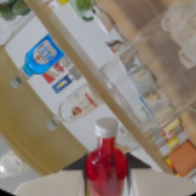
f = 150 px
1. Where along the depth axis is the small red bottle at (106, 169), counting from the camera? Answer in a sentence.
The estimated depth of the small red bottle at (106, 169) from the camera is 10.5 centimetres.
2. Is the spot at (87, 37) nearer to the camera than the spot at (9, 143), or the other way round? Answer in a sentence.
Between the spot at (9, 143) and the spot at (87, 37), the one that comes first in depth is the spot at (9, 143).
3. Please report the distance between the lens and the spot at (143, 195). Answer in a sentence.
The spot at (143, 195) appears at a camera distance of 6.7 centimetres.
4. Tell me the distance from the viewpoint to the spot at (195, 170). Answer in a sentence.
The estimated depth of the spot at (195, 170) from the camera is 22.7 centimetres.
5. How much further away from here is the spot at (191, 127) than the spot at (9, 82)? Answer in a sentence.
Taking the spot at (9, 82) as the reference, the spot at (191, 127) is farther away by 22.3 centimetres.
